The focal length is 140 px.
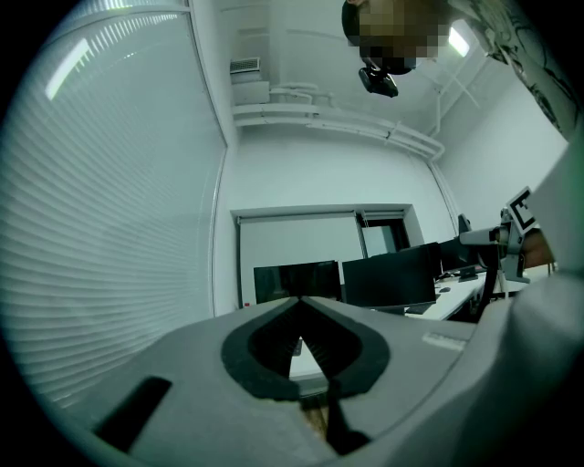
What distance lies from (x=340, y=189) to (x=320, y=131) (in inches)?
41.11

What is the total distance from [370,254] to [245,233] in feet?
4.786

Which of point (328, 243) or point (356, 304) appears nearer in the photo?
point (356, 304)

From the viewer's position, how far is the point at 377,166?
1.583 meters

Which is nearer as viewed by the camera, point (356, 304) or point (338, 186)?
point (356, 304)

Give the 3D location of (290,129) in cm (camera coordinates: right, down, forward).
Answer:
(-5.0, -143.1, 167.9)

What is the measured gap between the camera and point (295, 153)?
1.520 meters

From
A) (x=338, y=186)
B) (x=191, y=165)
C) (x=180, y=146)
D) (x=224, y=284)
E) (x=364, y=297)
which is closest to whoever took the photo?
(x=180, y=146)

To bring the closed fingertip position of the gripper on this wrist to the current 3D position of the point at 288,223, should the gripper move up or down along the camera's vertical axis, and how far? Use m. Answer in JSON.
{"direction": "up", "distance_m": 0.132}

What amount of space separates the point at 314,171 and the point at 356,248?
962mm

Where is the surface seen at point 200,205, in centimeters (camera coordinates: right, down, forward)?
(-60.4, -16.7, 78.0)

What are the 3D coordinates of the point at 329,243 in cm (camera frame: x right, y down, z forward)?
(36.4, 11.7, 137.5)

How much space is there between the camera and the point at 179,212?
58.3 cm

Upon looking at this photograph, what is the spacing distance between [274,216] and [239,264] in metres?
0.641

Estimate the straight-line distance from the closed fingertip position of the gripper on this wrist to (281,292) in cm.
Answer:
88.4

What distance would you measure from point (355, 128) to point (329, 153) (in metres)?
0.487

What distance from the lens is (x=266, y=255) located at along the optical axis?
1.291 meters

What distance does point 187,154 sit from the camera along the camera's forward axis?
0.609m

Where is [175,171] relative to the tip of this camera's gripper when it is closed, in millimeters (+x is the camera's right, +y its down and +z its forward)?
(-603, -354, 424)

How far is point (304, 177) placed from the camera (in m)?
1.410

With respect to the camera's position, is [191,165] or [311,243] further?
[311,243]

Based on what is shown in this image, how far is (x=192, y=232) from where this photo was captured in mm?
689

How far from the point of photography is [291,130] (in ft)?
5.483

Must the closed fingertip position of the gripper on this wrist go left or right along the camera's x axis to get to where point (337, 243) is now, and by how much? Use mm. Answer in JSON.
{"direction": "right", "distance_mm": 435}

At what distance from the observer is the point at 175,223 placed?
553 millimetres

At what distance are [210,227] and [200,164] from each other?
441 mm

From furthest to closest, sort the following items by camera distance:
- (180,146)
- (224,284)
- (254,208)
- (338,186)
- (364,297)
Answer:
(338,186) → (254,208) → (224,284) → (364,297) → (180,146)
